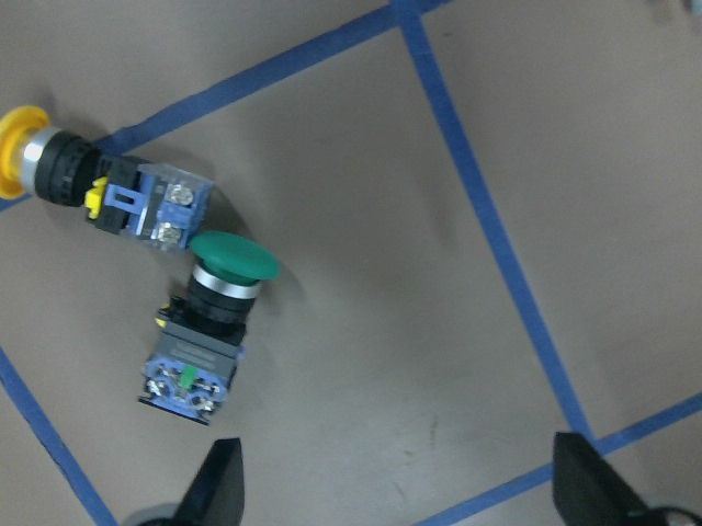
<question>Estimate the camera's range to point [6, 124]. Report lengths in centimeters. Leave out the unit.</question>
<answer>19.0</answer>
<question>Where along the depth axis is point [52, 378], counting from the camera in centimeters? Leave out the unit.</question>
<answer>24.4</answer>
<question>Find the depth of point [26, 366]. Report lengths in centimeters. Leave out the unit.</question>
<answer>24.2</answer>
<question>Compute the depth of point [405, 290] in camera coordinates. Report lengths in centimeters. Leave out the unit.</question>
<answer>24.8</answer>
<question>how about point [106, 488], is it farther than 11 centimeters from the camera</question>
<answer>yes</answer>
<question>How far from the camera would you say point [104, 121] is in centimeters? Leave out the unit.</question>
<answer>22.4</answer>
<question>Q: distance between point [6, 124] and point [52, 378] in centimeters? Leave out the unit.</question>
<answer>12.1</answer>
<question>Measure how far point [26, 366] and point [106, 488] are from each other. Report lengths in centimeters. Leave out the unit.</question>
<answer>7.3</answer>
